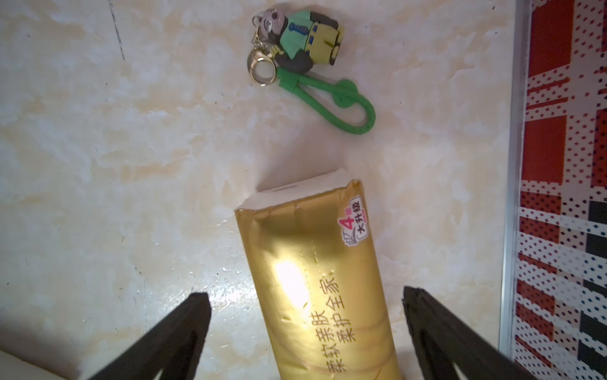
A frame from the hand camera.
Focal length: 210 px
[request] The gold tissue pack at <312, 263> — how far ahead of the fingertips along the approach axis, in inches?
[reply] I'd say 1.2 in.
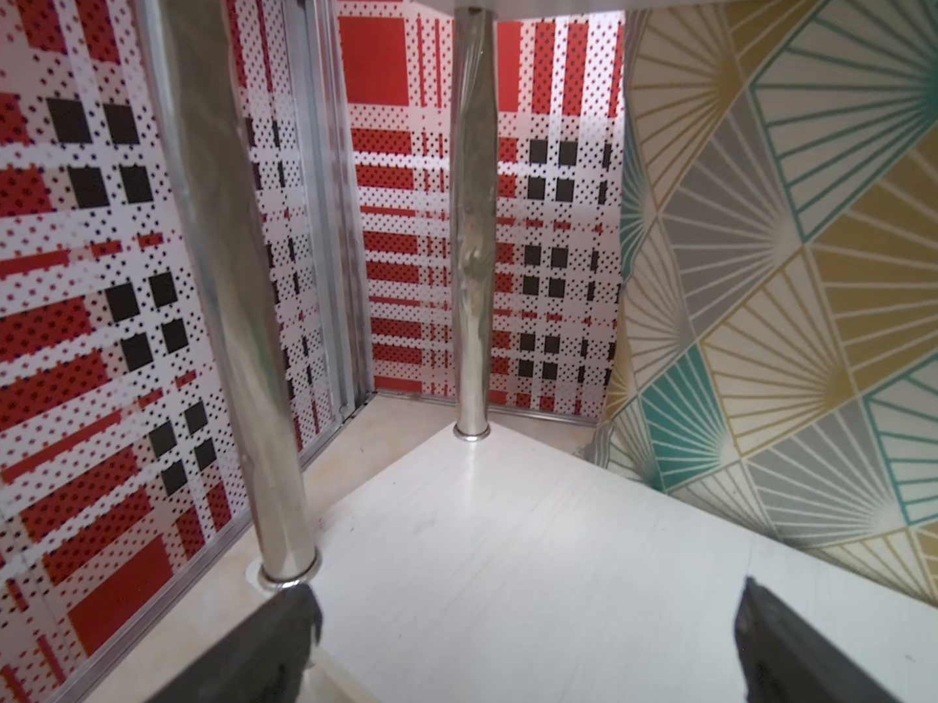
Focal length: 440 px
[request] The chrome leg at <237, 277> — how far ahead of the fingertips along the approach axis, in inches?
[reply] I'd say 4.1 in.
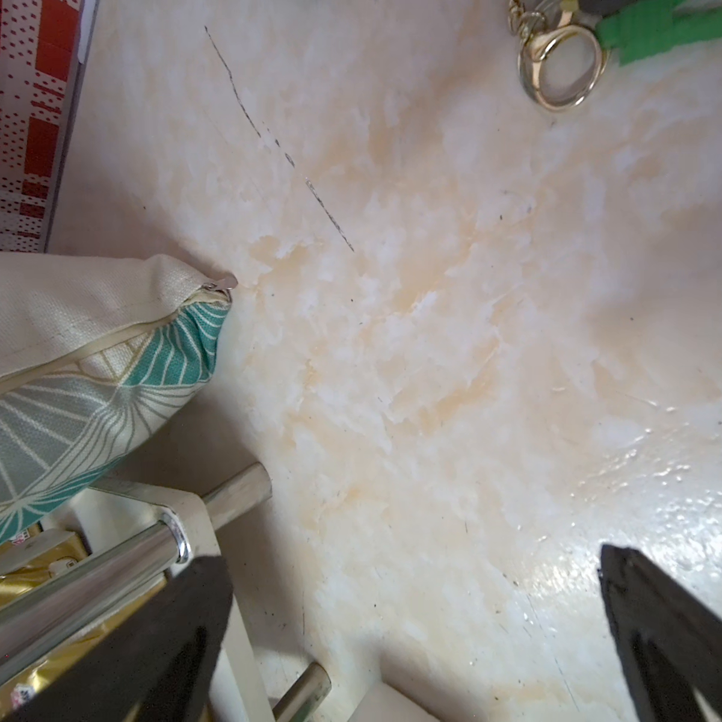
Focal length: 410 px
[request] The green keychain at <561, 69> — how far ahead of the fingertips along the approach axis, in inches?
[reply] I'd say 3.9 in.
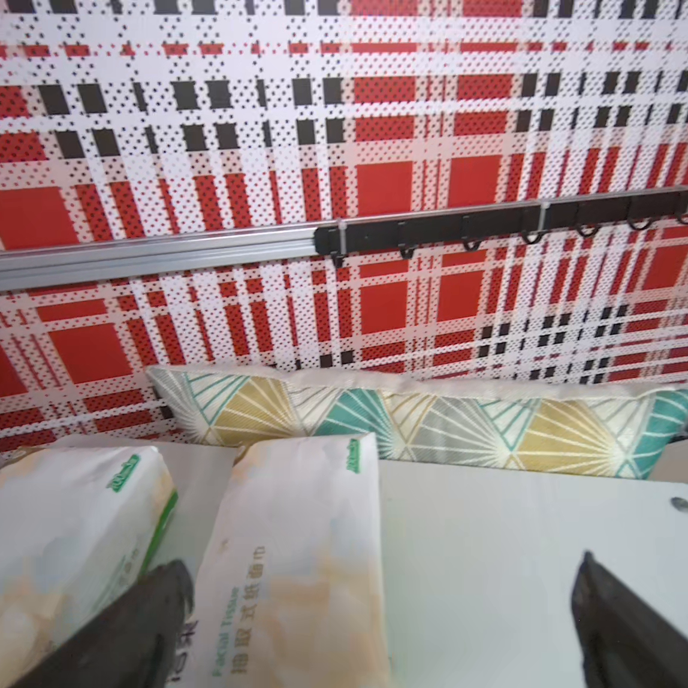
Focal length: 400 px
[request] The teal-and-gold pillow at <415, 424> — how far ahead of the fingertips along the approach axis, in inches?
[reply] I'd say 8.0 in.
